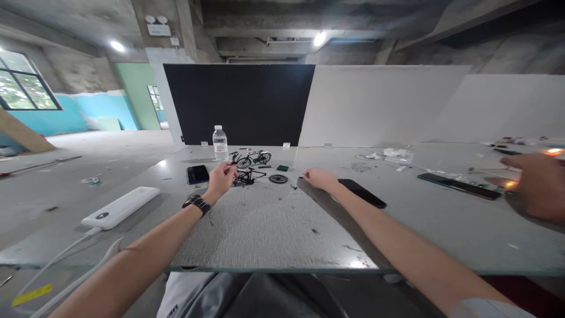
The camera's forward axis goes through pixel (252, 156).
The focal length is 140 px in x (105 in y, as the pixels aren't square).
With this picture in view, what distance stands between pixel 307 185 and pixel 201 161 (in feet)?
1.619

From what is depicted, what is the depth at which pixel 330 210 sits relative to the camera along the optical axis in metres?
0.359

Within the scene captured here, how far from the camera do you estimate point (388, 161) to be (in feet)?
2.364

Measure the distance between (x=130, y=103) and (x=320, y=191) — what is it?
731.3cm

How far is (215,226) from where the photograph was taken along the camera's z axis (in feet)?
1.017

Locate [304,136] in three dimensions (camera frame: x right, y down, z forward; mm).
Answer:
(353, -182, 922)

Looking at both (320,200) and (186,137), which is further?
(186,137)

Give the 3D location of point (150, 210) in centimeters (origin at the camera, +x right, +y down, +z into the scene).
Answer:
(-26.3, 18.6, 35.6)

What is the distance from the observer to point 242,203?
38.2cm

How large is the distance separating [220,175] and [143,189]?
0.248 m

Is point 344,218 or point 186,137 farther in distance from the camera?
point 186,137

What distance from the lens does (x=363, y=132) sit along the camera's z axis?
0.920 meters

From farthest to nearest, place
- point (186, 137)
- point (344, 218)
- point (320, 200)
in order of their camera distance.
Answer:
1. point (186, 137)
2. point (320, 200)
3. point (344, 218)

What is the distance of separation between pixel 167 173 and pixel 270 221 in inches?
18.24

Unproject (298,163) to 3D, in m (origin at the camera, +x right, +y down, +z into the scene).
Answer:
(0.220, 0.045, 0.646)

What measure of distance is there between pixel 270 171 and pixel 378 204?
1.148 feet

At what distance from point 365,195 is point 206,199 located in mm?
453

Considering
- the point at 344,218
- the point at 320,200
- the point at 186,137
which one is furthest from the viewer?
the point at 186,137

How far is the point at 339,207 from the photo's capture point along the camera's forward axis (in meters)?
0.371

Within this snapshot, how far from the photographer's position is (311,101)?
0.823 meters

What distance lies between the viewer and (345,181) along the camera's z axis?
0.460m

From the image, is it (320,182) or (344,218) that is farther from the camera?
(320,182)

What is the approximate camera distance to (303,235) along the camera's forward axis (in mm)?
288
